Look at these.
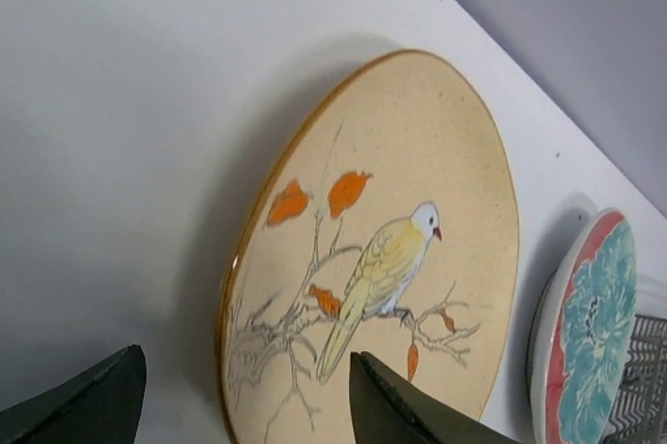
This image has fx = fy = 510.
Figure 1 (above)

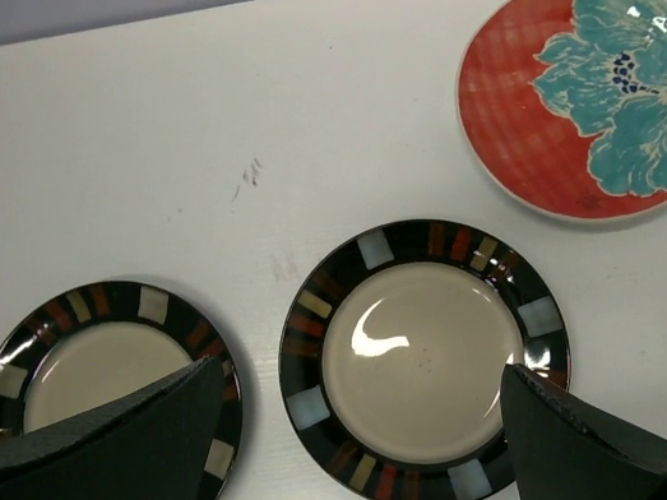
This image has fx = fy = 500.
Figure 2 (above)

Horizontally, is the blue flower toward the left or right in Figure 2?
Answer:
Right.
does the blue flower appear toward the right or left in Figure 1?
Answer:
Right.
